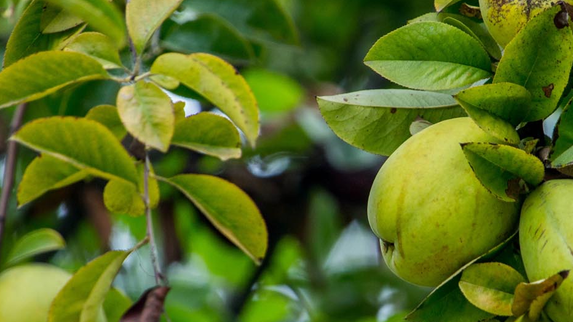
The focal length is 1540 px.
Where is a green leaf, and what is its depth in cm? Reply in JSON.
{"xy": [383, 115], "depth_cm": 78.0}
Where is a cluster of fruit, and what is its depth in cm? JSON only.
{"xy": [553, 214], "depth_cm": 69.4}
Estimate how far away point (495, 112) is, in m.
0.712
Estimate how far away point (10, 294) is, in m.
0.991
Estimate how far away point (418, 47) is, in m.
0.747
